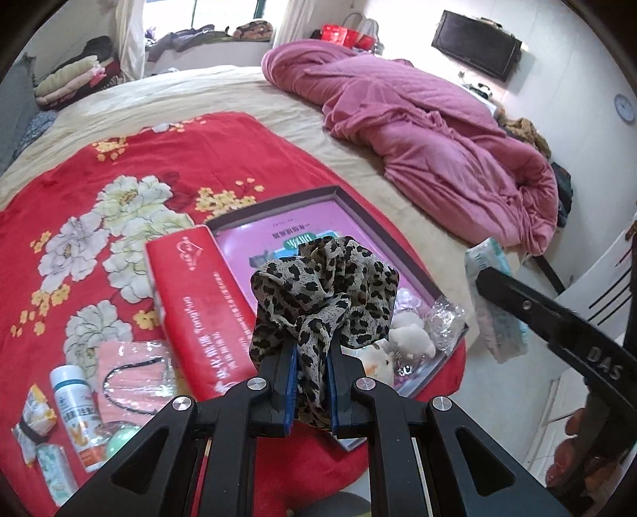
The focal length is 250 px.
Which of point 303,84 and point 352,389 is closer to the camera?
point 352,389

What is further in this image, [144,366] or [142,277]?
[142,277]

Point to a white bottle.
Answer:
(76, 406)

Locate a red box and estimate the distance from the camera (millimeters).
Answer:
(199, 310), 167 millimeters

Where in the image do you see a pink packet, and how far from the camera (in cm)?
(131, 378), 17.2 cm

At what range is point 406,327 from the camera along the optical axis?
0.820 feet

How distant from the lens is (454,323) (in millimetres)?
260

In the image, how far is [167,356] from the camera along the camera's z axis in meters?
0.204

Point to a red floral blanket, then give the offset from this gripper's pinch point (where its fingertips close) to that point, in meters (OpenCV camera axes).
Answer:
(120, 191), offset (-0.345, -0.179, 0.188)

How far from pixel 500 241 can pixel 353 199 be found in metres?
0.379

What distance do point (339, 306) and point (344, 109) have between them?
0.628 meters

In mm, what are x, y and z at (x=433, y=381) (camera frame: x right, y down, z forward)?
(149, 136, 259)

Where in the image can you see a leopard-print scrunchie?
[325,286]

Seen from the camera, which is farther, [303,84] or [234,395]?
[303,84]

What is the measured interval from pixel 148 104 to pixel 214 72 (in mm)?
656

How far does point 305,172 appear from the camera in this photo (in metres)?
0.442

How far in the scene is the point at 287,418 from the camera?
0.068m

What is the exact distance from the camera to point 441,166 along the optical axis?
0.414 m

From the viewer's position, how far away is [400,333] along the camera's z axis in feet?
0.803

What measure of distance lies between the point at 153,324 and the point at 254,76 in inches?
52.94

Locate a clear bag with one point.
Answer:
[444,318]

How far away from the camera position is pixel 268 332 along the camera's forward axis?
111mm

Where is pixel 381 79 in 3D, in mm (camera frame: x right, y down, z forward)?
(223, -643, 609)
